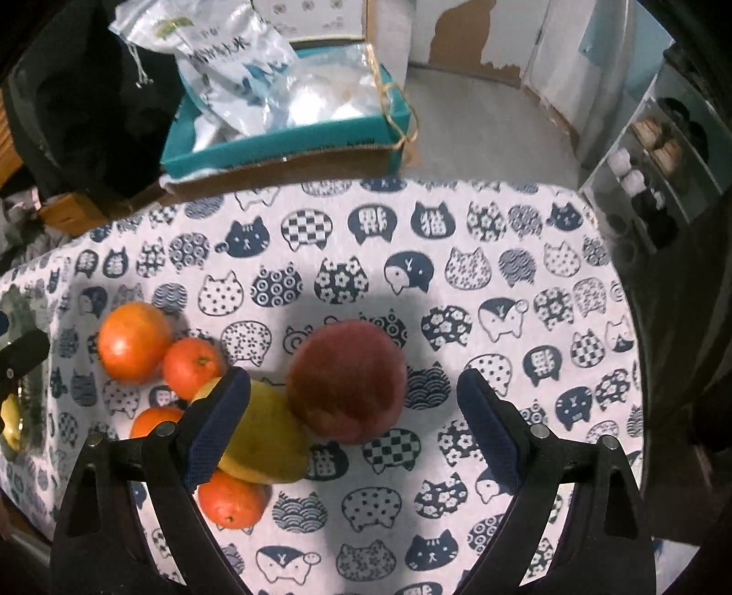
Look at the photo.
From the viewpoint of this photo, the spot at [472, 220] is 22.3 cm away.
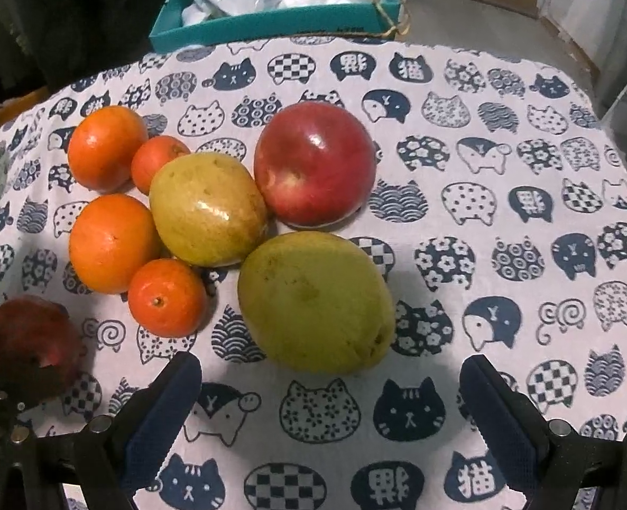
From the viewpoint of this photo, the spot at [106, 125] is 17.9 cm away.
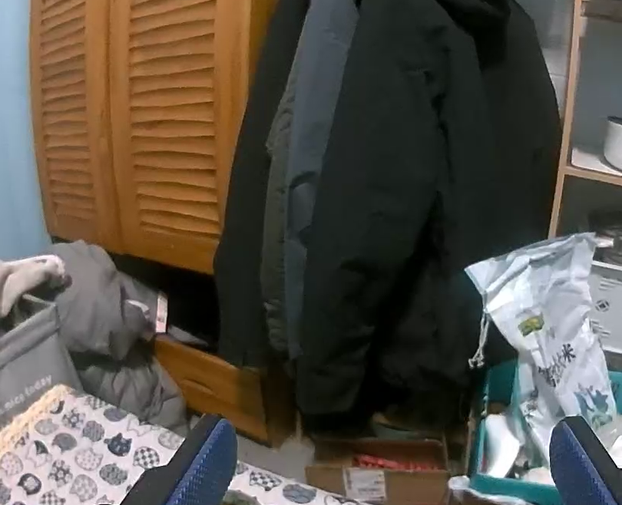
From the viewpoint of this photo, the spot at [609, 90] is 84.9 cm away.
